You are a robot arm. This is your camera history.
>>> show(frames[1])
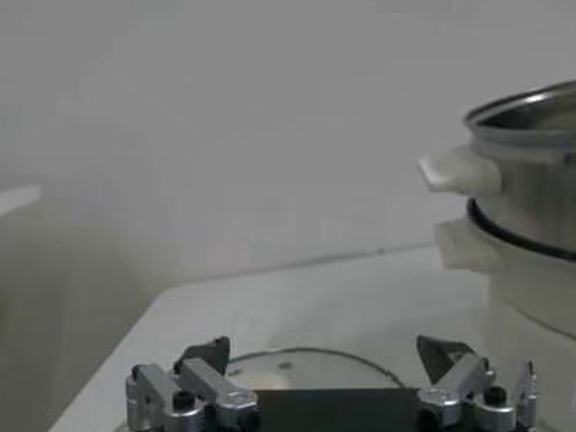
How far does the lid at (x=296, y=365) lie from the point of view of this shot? ~46.2 cm
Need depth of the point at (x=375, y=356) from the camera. ~46.0 cm
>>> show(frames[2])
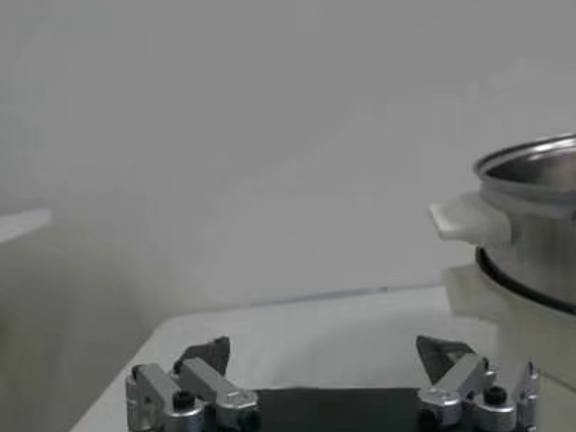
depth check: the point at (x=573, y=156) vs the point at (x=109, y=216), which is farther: the point at (x=109, y=216)
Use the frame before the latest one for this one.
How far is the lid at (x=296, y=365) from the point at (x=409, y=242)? ~32.1 cm
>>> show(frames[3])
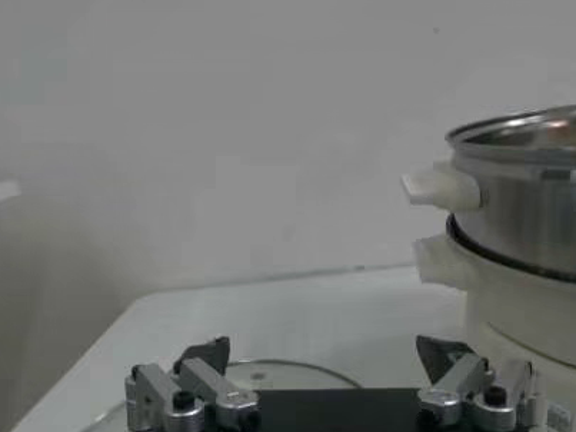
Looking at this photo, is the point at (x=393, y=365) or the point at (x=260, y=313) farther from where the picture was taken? the point at (x=260, y=313)
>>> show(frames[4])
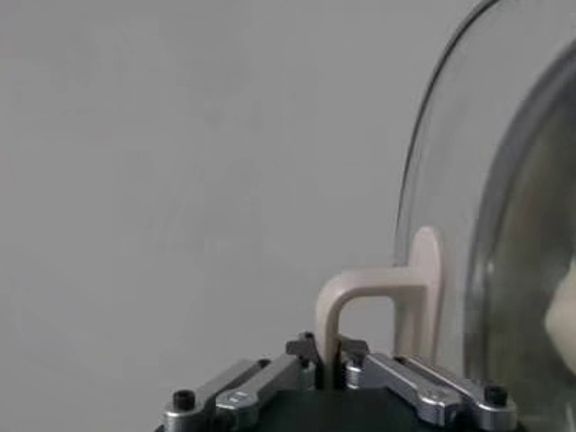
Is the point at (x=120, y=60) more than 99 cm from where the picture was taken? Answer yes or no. no
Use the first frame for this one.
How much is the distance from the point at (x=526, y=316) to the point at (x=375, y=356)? ~18.5 cm
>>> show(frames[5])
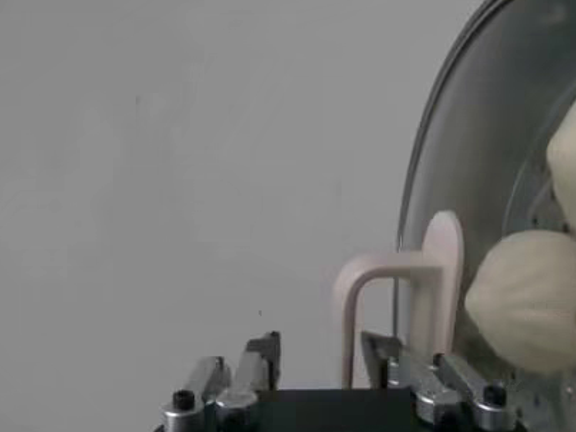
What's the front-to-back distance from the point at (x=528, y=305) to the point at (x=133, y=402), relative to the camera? ~30.5 cm
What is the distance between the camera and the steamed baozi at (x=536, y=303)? ~22.7 cm
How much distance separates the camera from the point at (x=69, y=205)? ~51.2 cm
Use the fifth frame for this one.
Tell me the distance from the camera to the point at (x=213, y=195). ~51.5 cm
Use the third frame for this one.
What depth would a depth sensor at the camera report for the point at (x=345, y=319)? ~56.4 cm
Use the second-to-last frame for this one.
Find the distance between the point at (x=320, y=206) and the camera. ~53.1 cm
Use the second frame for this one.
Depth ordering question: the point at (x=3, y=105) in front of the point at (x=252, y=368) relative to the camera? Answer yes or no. no
